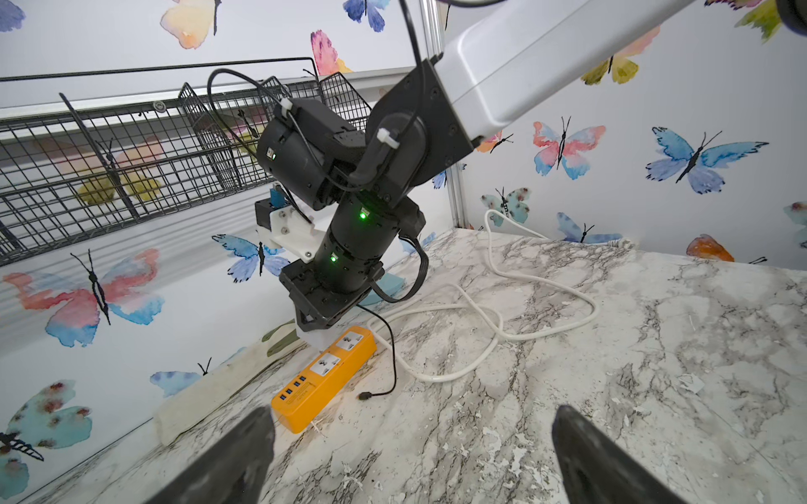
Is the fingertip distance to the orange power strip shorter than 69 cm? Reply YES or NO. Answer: YES.
